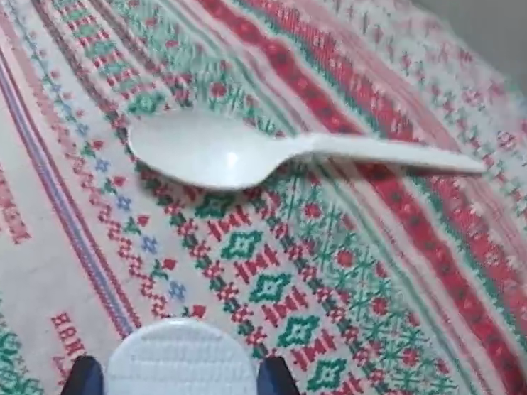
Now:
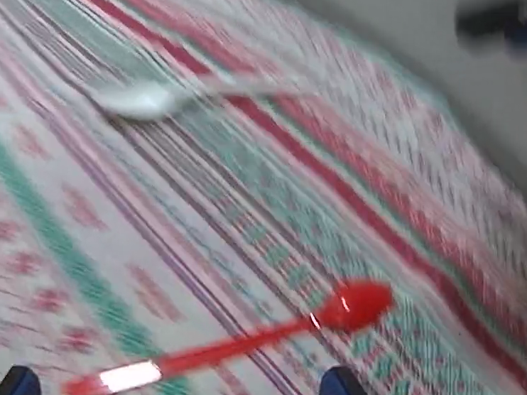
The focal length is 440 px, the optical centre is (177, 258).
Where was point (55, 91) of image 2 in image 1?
[61, 97]
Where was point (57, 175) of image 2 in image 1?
[39, 279]
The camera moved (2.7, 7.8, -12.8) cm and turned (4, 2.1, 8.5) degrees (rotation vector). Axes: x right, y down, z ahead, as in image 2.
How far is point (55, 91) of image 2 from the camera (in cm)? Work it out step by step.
Match in image 1: (61, 97)
Lens distortion: too large to triangulate
Depth ≈ 30.9 cm
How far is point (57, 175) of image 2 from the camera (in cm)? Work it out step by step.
Match in image 1: (39, 279)
Lens distortion: too large to triangulate
Depth ≈ 27.2 cm
